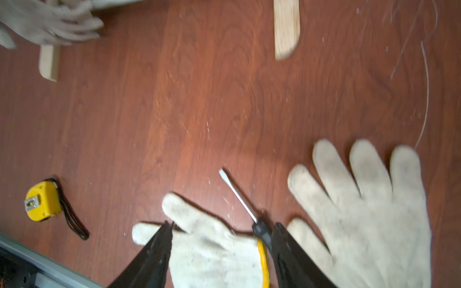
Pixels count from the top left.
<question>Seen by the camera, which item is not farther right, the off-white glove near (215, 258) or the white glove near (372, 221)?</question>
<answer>the off-white glove</answer>
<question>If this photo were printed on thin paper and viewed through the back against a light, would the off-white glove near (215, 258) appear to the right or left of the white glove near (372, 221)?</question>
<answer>right</answer>
